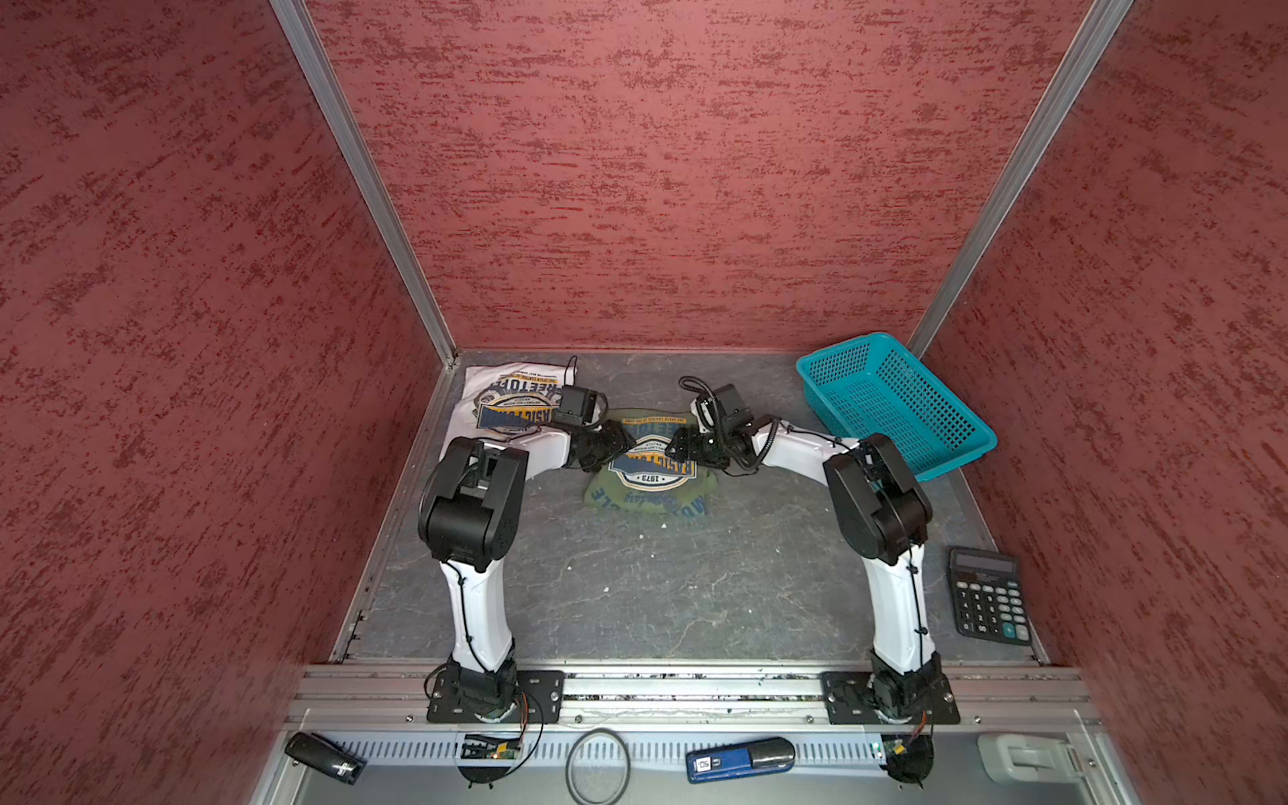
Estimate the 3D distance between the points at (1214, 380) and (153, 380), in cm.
124.1
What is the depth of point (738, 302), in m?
1.149
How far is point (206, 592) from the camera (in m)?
0.603
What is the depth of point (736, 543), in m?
0.922
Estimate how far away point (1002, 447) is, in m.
0.945
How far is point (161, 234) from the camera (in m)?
0.548
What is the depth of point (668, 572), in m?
0.884
